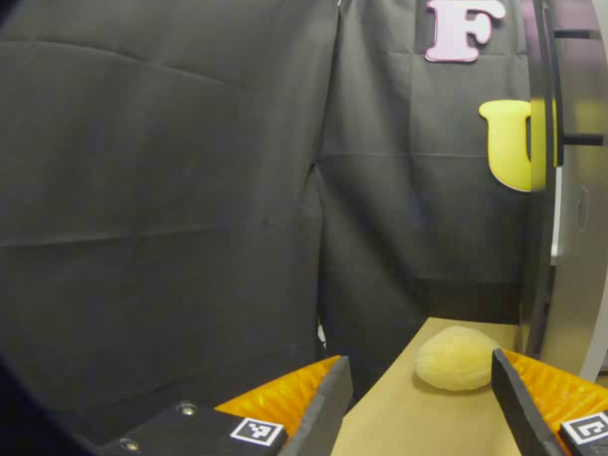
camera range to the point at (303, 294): 101 cm.
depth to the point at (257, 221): 89 cm.
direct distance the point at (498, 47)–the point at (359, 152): 63 cm.
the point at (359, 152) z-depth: 98 cm.
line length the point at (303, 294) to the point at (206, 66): 80 cm.
